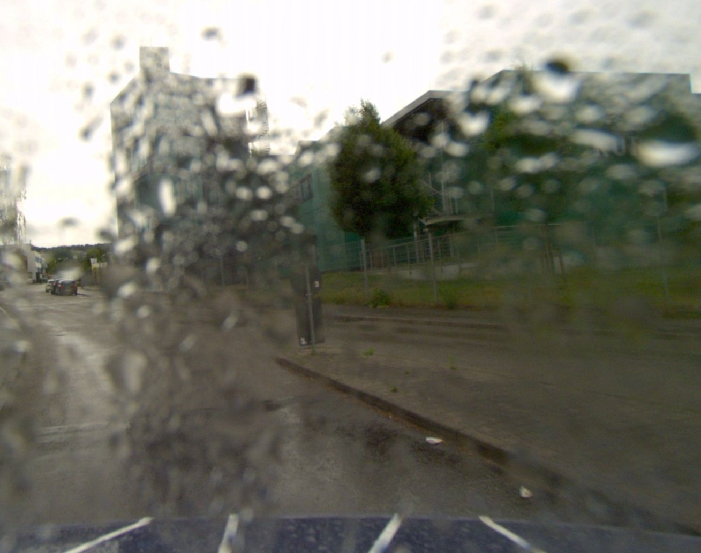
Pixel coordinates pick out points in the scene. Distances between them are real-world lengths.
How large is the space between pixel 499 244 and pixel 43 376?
1512cm

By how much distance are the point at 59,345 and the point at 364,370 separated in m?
7.66

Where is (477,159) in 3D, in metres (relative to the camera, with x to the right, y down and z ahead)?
(5.55, -5.60, 25.33)

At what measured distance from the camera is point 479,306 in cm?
1436

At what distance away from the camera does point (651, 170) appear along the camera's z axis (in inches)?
842

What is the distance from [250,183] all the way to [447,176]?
10209mm

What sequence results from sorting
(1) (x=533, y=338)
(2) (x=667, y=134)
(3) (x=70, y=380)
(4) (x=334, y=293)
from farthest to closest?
1. (2) (x=667, y=134)
2. (4) (x=334, y=293)
3. (1) (x=533, y=338)
4. (3) (x=70, y=380)

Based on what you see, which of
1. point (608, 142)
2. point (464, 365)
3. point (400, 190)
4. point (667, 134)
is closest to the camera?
point (464, 365)

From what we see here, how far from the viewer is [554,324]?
1229 centimetres

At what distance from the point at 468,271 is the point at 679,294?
6.55 meters

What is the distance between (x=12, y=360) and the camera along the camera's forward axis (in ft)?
26.0

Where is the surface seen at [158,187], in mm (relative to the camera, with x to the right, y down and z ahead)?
(-18729, -8530, 43894)

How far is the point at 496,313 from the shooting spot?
1388cm

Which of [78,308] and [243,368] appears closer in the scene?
[243,368]

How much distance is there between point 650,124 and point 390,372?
62.7 ft

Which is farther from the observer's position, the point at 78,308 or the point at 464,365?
the point at 78,308

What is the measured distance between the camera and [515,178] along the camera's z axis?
15.0 meters

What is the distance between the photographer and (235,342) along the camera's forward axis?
1042 cm

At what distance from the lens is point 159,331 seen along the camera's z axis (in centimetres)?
1254

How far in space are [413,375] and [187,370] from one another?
138 inches

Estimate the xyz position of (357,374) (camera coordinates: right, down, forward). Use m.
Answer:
(0.00, 1.35, 6.91)

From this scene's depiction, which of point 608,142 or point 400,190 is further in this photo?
point 608,142

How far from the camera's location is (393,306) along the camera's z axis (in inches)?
631
